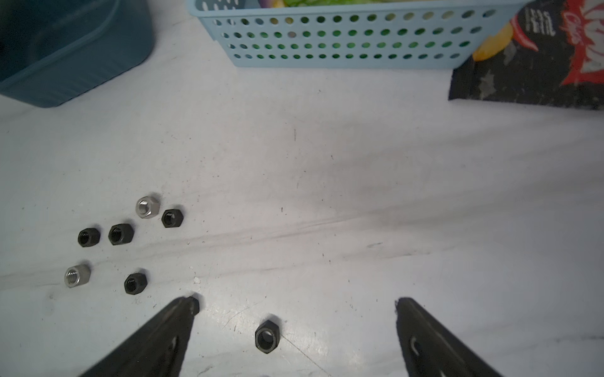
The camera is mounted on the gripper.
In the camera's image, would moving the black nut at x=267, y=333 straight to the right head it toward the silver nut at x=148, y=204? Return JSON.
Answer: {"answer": "no"}
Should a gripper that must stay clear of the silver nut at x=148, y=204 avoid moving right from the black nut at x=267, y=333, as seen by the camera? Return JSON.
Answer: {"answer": "no"}
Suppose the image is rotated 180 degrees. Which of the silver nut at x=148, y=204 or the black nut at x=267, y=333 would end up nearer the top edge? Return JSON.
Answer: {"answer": "the black nut"}
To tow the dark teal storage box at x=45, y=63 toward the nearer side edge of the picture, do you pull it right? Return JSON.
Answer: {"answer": "no"}
